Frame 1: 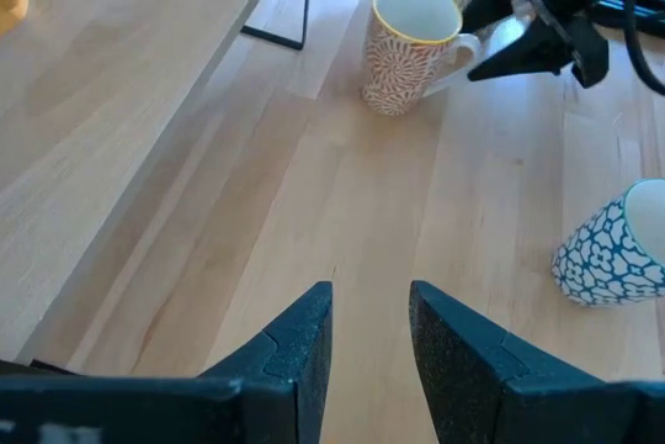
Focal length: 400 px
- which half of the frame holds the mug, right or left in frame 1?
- right
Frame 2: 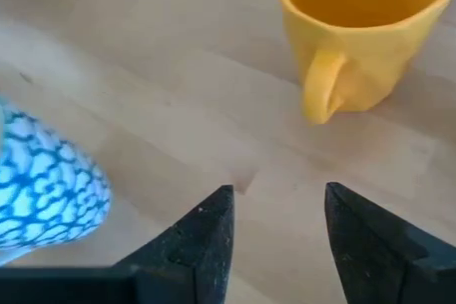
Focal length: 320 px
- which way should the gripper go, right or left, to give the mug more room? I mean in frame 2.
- right
